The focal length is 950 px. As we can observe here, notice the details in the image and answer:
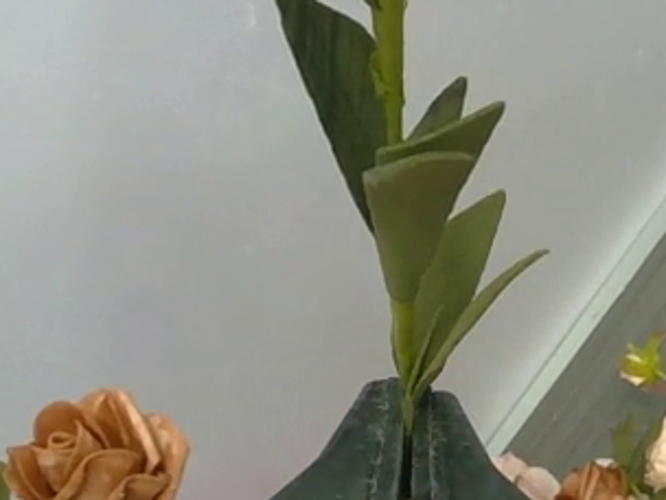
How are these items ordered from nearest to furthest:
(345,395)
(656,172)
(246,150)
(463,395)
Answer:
1. (246,150)
2. (345,395)
3. (463,395)
4. (656,172)

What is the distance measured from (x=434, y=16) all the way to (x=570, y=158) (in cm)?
17.8

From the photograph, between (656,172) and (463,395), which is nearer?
(463,395)

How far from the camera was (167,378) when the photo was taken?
1.869 ft

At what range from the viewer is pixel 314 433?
0.646 m

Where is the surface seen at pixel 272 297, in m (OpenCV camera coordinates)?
(-0.036, 0.030, 0.594)

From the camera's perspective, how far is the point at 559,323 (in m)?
0.758

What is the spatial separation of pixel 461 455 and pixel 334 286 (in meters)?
0.513

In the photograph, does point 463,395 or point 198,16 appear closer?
point 198,16

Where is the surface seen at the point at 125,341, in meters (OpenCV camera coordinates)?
(-0.115, 0.052, 0.546)

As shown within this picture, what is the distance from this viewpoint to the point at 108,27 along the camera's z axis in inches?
19.35

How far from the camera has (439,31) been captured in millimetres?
606

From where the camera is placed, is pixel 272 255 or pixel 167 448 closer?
pixel 167 448

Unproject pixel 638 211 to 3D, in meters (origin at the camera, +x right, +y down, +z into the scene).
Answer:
(0.259, -0.032, 0.779)

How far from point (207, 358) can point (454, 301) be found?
0.457 m

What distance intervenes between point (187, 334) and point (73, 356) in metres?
0.067

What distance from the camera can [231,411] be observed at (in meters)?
0.601

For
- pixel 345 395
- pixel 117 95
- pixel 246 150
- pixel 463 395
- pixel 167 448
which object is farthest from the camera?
pixel 463 395

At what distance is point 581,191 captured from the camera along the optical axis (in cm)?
73.0

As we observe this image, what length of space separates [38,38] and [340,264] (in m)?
0.234

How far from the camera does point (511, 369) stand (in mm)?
742

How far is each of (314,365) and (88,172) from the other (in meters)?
0.204

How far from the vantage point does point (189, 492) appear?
1.971 ft
